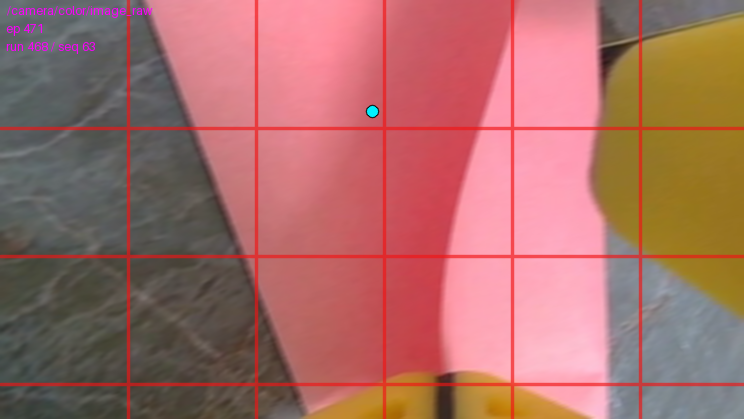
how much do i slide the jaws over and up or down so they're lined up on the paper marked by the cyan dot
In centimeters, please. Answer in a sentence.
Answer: In the plane at right angles to the fingers, the tool must move to align with the paper marked by the cyan dot by 1.0 centimetres left and 3.3 centimetres up.
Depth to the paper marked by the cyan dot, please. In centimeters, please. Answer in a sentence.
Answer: From where the picture was taken, the paper marked by the cyan dot is about 10.1 centimetres away.
